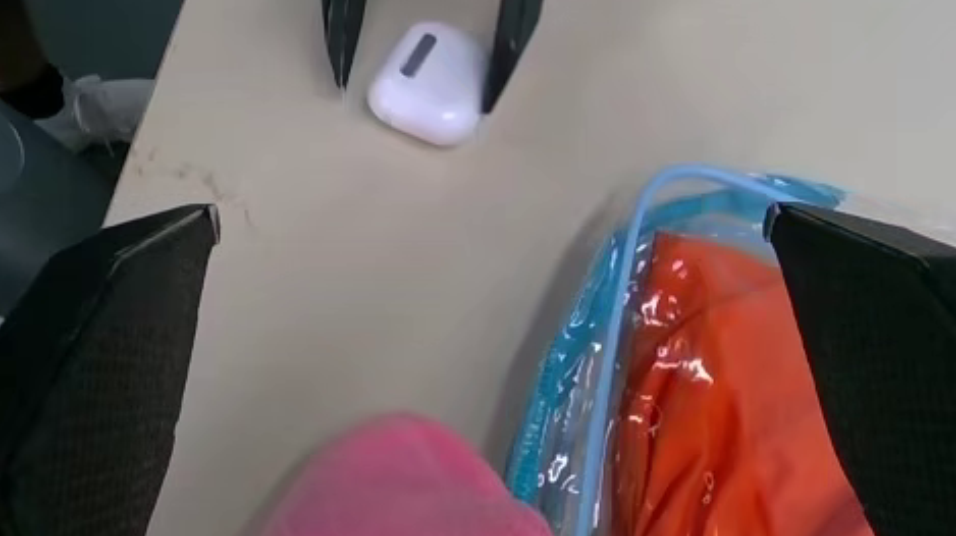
Along the viewing direction, how far away is the small white earbud case, in centimeters? No need to be exact.
Roughly 30 centimetres.
Is the small white earbud case's width bigger than 5 centimetres? Answer yes or no.
No
